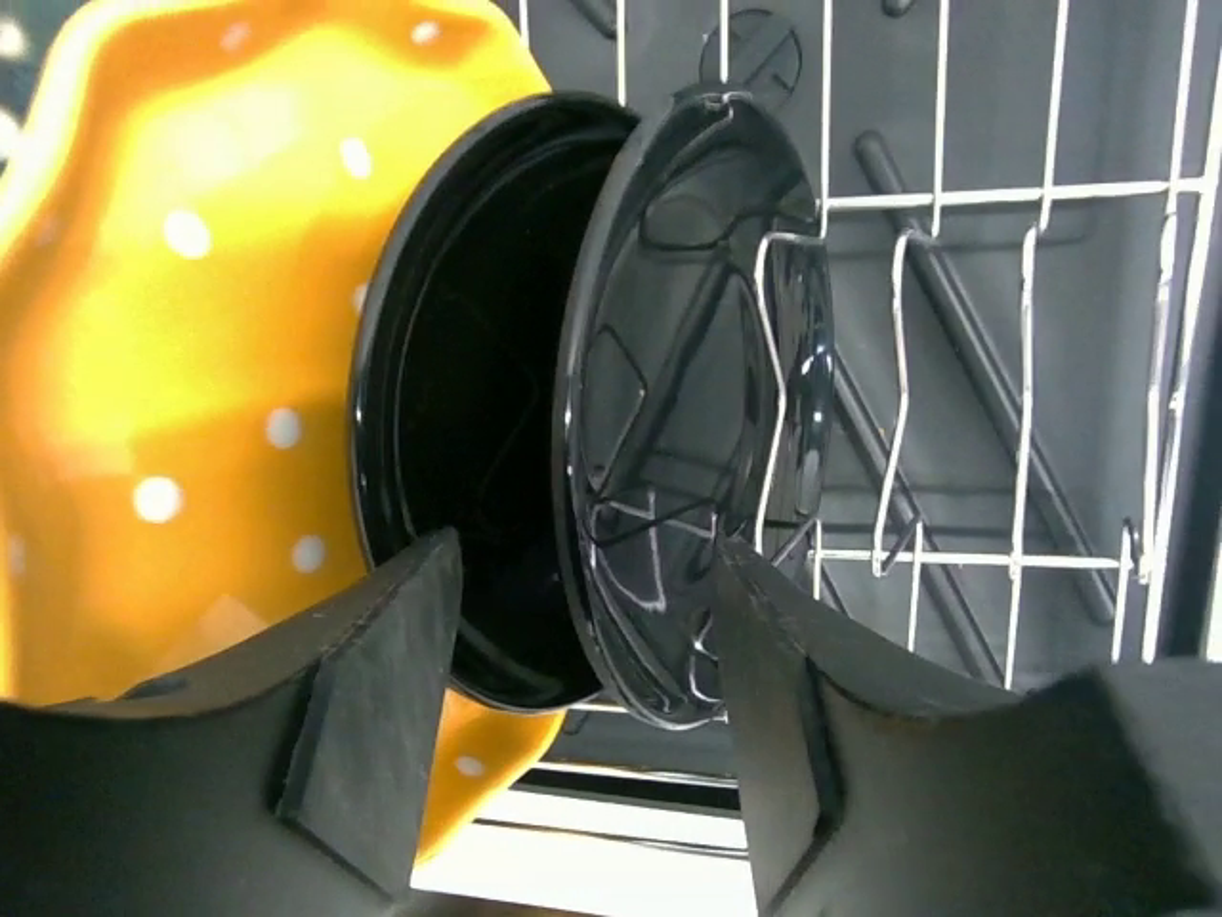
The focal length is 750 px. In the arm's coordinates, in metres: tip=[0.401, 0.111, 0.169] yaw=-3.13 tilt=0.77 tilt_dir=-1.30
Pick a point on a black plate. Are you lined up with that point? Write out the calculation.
Black plate: pixel (663, 425)
Spot straight below the gripper: (584, 552)
Error right in the image ~ 0.014 m
Error up in the image ~ 0.025 m
Image right, in the arm's axes = (cos(yaw), sin(yaw)) = (cos(-3.13), sin(-3.13)) = (-1.000, -0.012)
Image up, in the arm's axes = (-sin(yaw), cos(yaw)) = (0.012, -1.000)
Move = error right * image right + error up * image up = 0.014 * (-1.000, -0.012) + 0.025 * (0.012, -1.000) = (-0.014, -0.025) m
Goal = tip + move = (0.401, 0.111) + (-0.014, -0.025) = (0.387, 0.086) m
Distance to move = sqrt((-0.014)**2 + (-0.025)**2) = 0.029 m
Lined up (within 0.02 m)? 0.029 >= 0.02, so no
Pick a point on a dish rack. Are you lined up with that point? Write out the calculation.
Dish rack: pixel (1012, 163)
Spot straight below the gripper: (584, 552)
Error right in the image ~ 0.104 m
Error up in the image ~ 0.099 m
Image right, in the arm's axes = (cos(yaw), sin(yaw)) = (cos(-3.13), sin(-3.13)) = (-1.000, -0.012)
Image up, in the arm's axes = (-sin(yaw), cos(yaw)) = (0.012, -1.000)
Move = error right * image right + error up * image up = 0.104 * (-1.000, -0.012) + 0.099 * (0.012, -1.000) = (-0.103, -0.100) m
Goal = tip + move = (0.401, 0.111) + (-0.103, -0.100) = (0.298, 0.011) m
Distance to move = sqrt((-0.103)**2 + (-0.100)**2) = 0.144 m
Lined up (within 0.02 m)? 0.144 >= 0.02, so no
